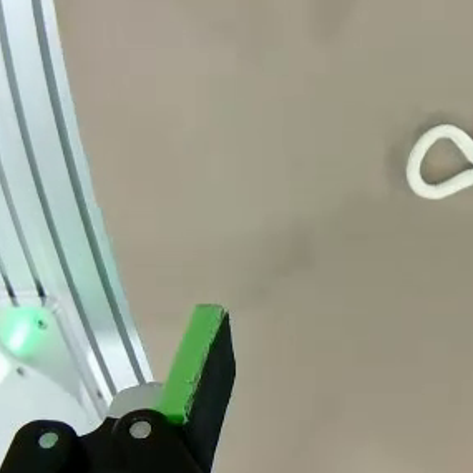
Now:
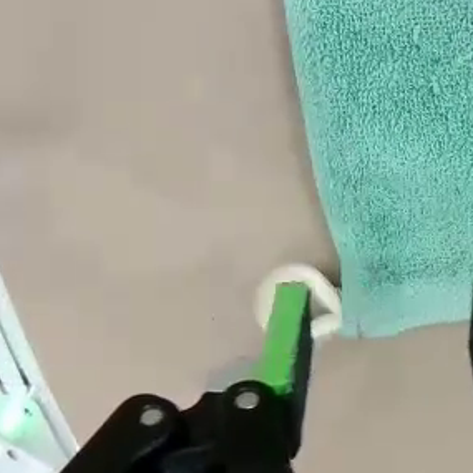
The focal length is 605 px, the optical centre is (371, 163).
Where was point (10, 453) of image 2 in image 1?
[20, 371]
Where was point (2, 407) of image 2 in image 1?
[13, 322]
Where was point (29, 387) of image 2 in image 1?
[45, 298]
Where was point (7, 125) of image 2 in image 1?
out of view
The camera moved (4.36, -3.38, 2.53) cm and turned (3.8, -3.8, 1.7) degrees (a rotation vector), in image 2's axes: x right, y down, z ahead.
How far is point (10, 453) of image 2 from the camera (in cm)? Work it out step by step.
In image 1: (20, 371)
Lens distortion: too large to triangulate
Depth by eye ≈ 38.6 cm
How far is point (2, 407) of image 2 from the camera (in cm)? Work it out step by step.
In image 1: (13, 322)
Lens distortion: too large to triangulate
Depth by eye ≈ 38.6 cm
